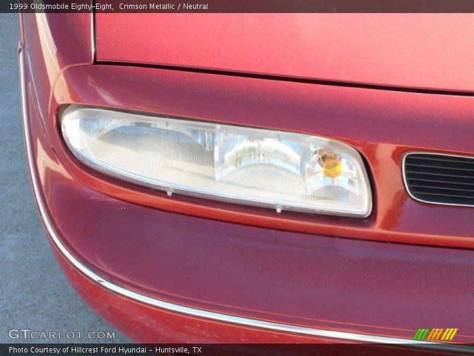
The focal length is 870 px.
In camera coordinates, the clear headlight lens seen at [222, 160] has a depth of 132.3 cm.
